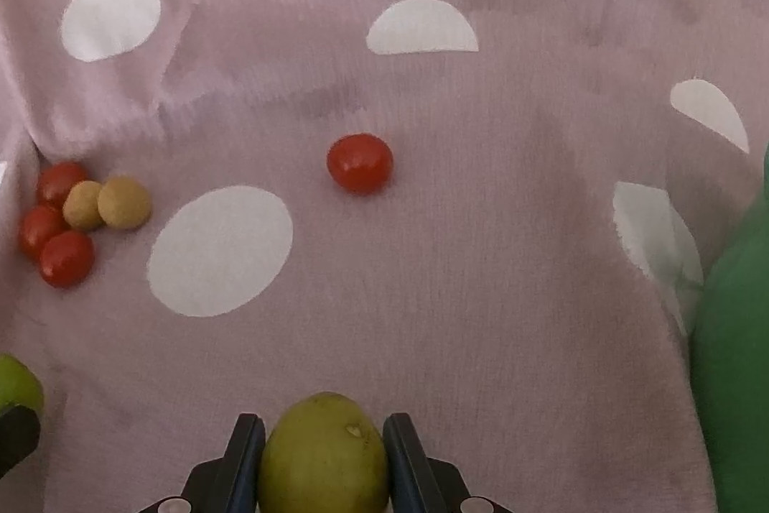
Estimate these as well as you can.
Question: Would the duller yellow-green fruit located at <324, 481> need a longer hook than the lone red tomato located at <359, 162> to pull it in to the camera?
Answer: No

Question: Suppose a depth sensor's output is colored so far things are bright and near things are dark. Which of the lone red tomato located at <359, 162> or the duller yellow-green fruit located at <324, 481> shows up darker?
Answer: The duller yellow-green fruit

